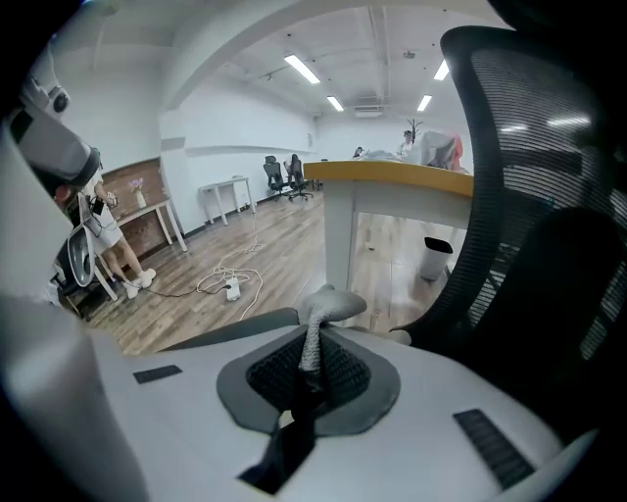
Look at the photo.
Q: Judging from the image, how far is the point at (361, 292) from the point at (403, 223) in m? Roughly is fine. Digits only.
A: 1.6
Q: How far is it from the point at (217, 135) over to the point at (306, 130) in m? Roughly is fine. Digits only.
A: 3.5
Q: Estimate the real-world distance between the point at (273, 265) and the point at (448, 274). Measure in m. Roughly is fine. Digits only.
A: 1.5
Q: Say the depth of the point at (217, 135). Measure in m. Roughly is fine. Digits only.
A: 2.1
